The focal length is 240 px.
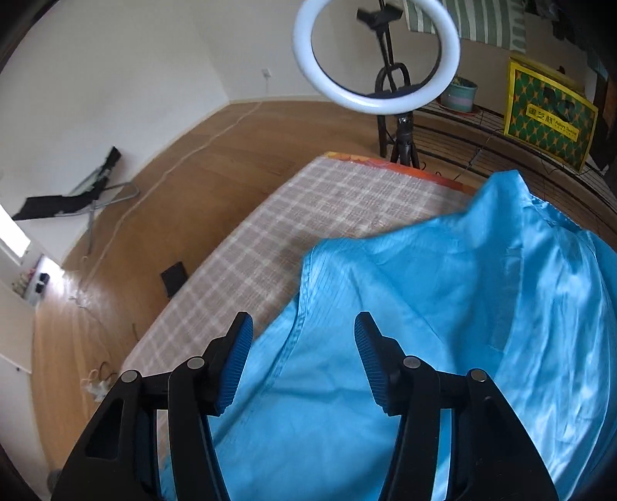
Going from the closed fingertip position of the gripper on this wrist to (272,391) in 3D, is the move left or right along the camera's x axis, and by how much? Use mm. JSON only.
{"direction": "left", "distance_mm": 38}

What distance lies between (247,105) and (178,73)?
30.12 inches

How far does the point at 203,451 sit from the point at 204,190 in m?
1.269

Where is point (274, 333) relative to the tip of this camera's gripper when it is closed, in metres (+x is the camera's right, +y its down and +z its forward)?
(-0.036, 0.053, 0.141)

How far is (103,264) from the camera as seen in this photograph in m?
1.061

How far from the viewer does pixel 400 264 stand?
0.273 metres

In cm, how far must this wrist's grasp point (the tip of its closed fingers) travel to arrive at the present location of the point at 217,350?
5.7

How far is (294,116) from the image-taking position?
4.580 feet

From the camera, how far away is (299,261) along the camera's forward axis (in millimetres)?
322

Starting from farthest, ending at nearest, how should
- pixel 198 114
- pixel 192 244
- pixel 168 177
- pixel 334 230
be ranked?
pixel 198 114
pixel 168 177
pixel 192 244
pixel 334 230

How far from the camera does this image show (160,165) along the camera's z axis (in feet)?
5.292

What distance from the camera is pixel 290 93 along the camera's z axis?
1.573m

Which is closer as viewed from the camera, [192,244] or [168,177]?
[192,244]

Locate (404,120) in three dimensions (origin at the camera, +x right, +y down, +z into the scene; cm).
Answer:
(17.3, -23.9, 33.9)

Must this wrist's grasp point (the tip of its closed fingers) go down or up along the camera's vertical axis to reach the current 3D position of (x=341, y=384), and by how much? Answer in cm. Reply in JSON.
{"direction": "down", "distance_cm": 9.8}

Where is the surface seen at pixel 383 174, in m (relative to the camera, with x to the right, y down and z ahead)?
(0.136, -0.144, 0.379)

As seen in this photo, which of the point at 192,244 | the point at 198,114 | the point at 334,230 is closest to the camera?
the point at 334,230

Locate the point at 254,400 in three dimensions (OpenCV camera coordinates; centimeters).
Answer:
(-5.8, 16.6, 23.8)

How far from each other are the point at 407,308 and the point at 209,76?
250.4 cm

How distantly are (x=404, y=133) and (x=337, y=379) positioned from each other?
40.1 centimetres

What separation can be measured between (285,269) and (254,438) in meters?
0.221

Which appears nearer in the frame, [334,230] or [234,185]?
[334,230]

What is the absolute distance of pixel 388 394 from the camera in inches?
2.59

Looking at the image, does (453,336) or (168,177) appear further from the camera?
(168,177)

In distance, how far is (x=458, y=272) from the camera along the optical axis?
0.246 metres

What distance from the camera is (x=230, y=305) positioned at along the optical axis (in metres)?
0.312

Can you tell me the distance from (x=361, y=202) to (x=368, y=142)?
0.845 metres
